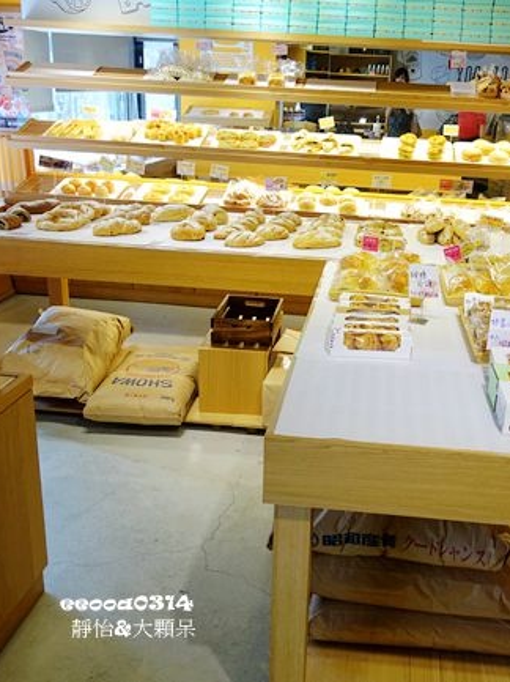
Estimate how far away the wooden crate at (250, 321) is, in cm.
316.2
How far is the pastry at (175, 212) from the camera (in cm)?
372.3
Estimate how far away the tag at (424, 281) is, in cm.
211.3
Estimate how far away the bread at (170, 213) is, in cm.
372.3
